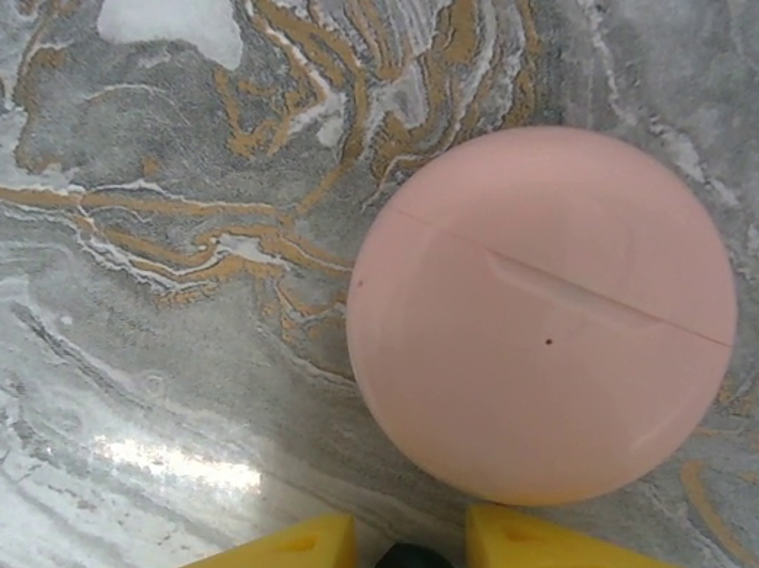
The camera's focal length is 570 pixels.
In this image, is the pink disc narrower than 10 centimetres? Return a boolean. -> true
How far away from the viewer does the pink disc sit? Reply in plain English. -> I'd say 6.7 centimetres.
